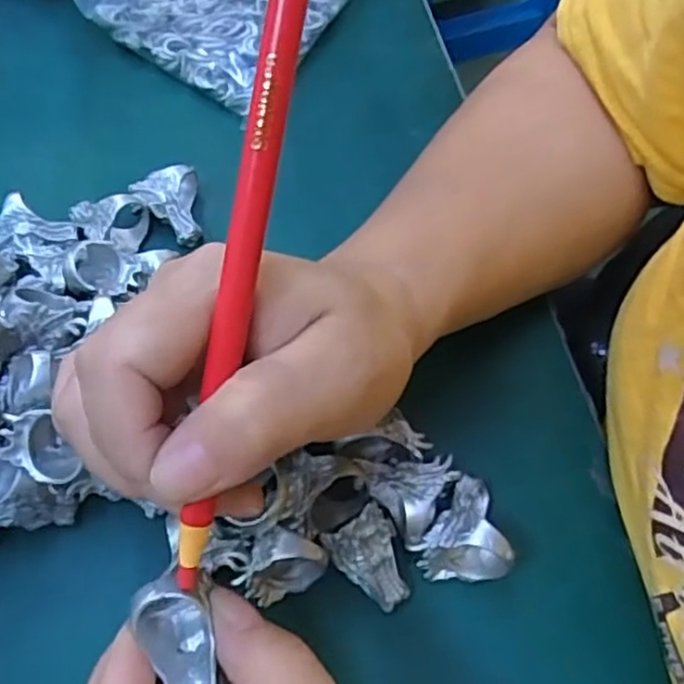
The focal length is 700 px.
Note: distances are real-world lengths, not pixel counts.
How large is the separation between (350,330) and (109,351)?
0.200ft

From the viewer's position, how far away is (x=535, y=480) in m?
0.296

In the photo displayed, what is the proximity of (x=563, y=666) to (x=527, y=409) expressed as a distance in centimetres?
9.8

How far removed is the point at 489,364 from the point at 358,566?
0.110 meters

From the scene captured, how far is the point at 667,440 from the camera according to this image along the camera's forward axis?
233 mm

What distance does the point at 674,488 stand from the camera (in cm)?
23.1

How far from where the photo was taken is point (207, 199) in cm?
34.2

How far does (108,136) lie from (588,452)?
0.280 m

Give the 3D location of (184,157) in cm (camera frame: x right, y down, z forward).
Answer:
(-8.3, -9.7, 35.2)

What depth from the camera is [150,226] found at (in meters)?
0.329

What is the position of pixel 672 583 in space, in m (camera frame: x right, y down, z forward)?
(0.098, 0.072, 0.232)

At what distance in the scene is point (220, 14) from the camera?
0.363 meters

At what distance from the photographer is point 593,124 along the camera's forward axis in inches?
11.07

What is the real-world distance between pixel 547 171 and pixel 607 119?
0.127 ft

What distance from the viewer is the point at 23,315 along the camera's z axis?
260mm

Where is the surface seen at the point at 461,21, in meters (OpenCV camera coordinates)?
(0.177, -0.497, 1.082)

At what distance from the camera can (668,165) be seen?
0.902ft
